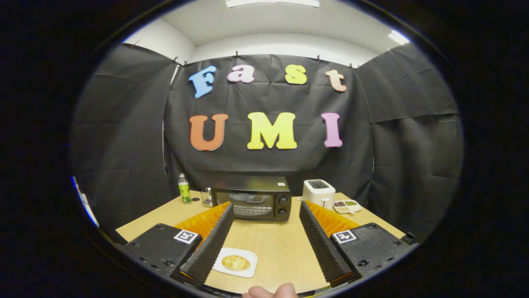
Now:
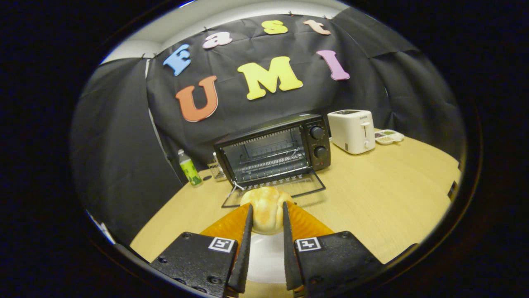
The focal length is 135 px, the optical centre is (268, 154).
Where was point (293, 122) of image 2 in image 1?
[269, 190]
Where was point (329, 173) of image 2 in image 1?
[285, 225]
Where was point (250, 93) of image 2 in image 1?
[250, 143]
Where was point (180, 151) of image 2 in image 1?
[181, 175]
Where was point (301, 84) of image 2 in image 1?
[295, 146]
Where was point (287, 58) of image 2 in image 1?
[293, 116]
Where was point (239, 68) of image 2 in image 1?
[249, 115]
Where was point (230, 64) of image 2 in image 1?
[243, 108]
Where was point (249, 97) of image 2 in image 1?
[248, 146]
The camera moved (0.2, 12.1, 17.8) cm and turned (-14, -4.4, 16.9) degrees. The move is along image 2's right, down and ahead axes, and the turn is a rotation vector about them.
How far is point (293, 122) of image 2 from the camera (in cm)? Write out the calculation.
Match in image 1: (269, 190)
Lens distortion: too large to triangulate
Estimated depth ≈ 35.2 cm
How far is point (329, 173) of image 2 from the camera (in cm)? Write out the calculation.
Match in image 1: (285, 225)
Lens distortion: too large to triangulate
Estimated depth ≈ 38.6 cm
